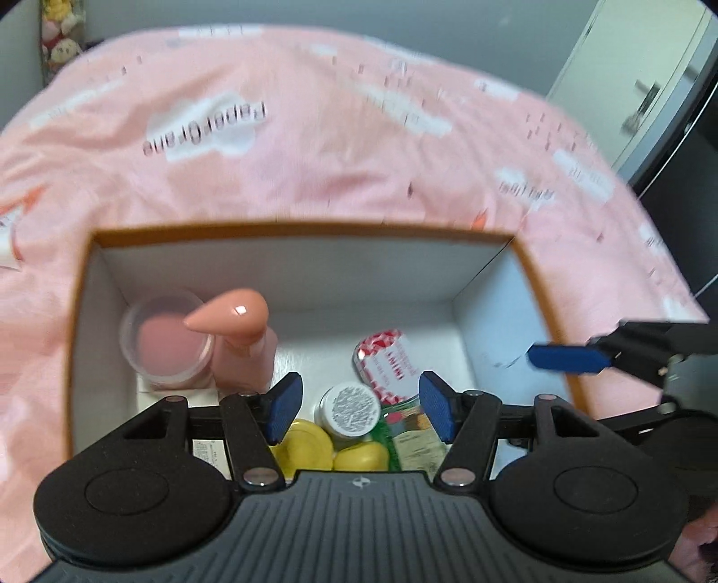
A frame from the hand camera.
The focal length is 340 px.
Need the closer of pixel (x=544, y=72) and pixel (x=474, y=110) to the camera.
Pixel (x=474, y=110) is closest.
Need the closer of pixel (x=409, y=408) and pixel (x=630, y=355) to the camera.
Pixel (x=630, y=355) is closest.
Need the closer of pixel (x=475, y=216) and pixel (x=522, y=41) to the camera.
Pixel (x=475, y=216) is closest.
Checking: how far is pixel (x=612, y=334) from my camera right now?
Around 16.2 centimeters.
